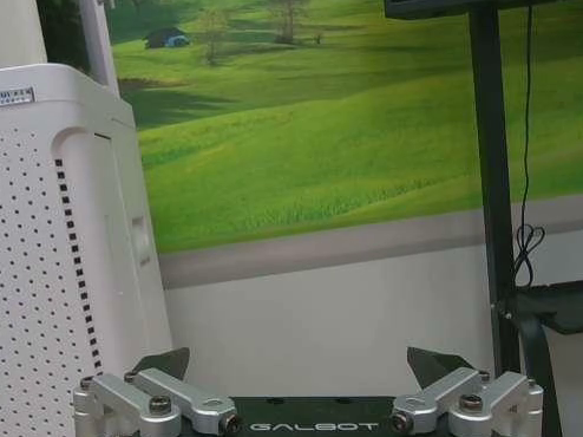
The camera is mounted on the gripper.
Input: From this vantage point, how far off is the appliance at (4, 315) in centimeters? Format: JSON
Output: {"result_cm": 50.8}
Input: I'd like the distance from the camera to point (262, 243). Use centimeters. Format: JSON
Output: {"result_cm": 105.9}
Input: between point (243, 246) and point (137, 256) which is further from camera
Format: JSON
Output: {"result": "point (243, 246)"}
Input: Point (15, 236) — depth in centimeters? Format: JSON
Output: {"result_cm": 50.2}
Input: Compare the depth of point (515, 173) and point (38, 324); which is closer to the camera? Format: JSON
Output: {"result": "point (38, 324)"}
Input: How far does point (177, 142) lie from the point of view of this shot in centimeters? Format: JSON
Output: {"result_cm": 103.0}
